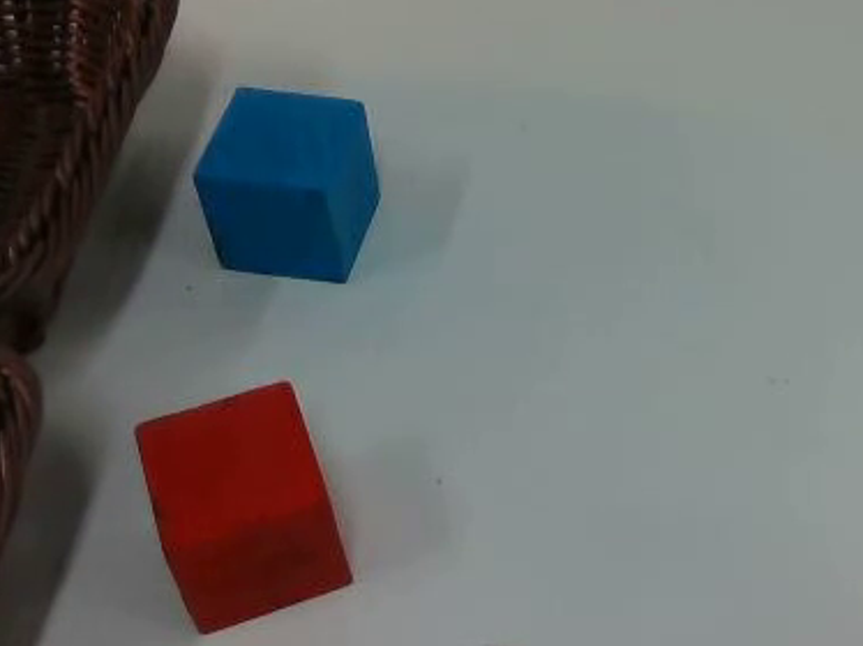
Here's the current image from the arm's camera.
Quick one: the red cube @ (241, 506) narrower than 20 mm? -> No.
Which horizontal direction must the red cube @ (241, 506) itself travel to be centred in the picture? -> right
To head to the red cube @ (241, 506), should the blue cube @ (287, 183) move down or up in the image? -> down
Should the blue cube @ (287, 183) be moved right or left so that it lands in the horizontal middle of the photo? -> right
